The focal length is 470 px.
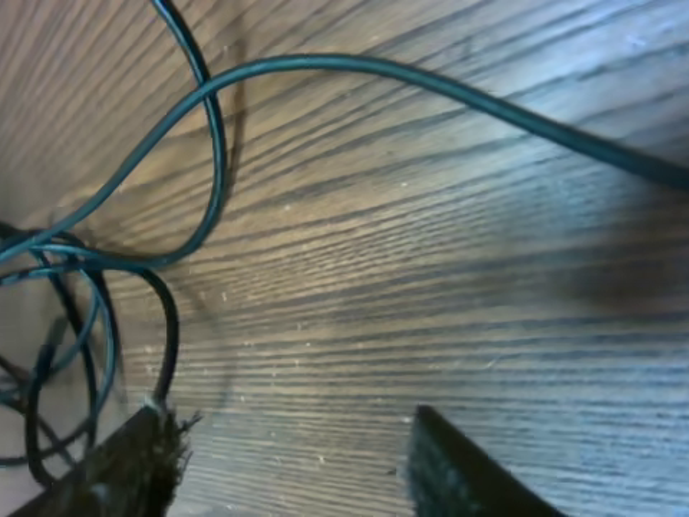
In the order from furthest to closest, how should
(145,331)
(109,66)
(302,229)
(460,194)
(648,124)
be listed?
(145,331)
(109,66)
(302,229)
(460,194)
(648,124)

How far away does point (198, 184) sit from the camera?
0.170m

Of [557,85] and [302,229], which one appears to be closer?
[557,85]

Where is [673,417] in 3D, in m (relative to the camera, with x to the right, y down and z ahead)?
(0.073, 0.035, 0.110)

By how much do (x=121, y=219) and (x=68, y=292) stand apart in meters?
0.073

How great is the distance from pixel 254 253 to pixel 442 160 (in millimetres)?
74

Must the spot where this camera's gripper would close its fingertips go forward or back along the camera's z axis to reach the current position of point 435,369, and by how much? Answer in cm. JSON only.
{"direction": "forward", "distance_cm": 4.3}

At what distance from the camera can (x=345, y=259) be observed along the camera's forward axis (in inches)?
5.71

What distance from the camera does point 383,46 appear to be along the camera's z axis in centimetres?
12.4

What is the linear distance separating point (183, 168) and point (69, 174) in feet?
0.275

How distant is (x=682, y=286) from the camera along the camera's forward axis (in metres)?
0.104

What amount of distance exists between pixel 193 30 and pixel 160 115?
0.114 feet

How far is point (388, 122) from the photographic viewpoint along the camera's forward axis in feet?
0.420

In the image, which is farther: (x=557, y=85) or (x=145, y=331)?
(x=145, y=331)

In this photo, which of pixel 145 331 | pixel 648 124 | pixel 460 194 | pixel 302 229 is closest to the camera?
pixel 648 124

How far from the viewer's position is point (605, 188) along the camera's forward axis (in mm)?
107

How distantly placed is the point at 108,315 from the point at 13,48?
0.143 meters

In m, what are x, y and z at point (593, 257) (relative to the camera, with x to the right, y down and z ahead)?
(0.056, 0.000, 0.111)

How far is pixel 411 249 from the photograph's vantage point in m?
0.133

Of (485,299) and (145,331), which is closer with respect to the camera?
(485,299)

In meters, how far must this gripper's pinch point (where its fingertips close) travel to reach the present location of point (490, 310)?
0.060

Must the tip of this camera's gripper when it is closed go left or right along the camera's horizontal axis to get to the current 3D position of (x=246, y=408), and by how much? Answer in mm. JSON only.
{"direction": "left", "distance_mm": 31}

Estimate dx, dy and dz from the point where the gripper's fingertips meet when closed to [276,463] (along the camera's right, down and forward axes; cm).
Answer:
(-1.8, 4.7, 8.9)

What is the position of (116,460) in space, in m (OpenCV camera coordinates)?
(-0.033, 0.029, 0.064)

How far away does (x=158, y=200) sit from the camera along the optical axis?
0.184 metres

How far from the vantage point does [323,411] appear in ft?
0.537

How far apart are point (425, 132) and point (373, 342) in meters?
0.064
